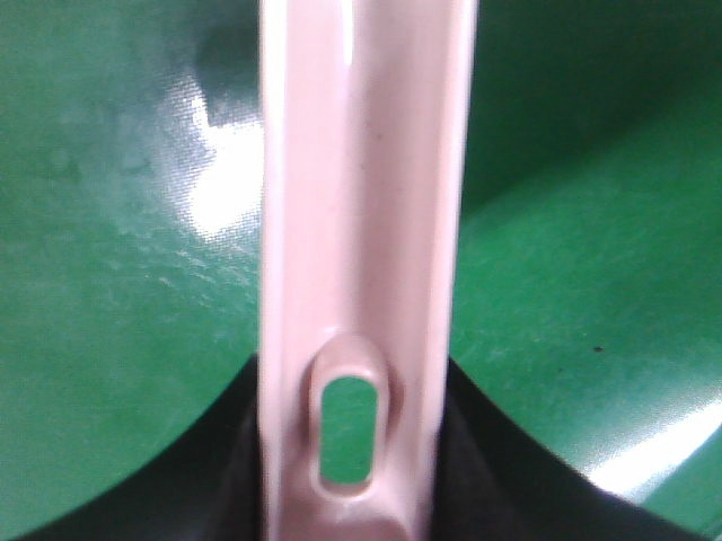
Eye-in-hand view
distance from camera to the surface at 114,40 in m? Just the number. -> 0.154
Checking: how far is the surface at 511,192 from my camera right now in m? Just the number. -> 0.168
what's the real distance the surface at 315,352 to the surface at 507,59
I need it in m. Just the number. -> 0.096
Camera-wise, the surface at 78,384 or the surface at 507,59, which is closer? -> surface at 507,59
